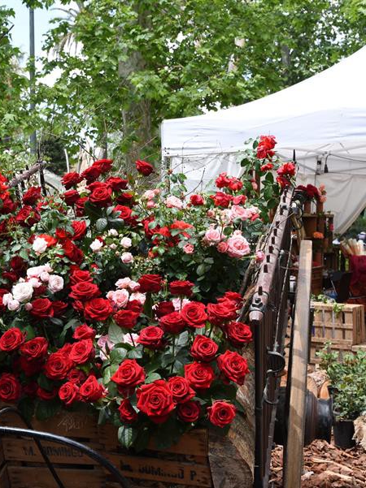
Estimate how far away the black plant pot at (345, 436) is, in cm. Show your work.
Edges: (344, 419), (344, 449)
Real size ~ 20.8 cm
Apparent size = 449 - 419 = 30 px
Focal length ~ 640 px
Distance = focal length * real size / apparent size = 640 * 20.8 / 30 = 443.7 cm
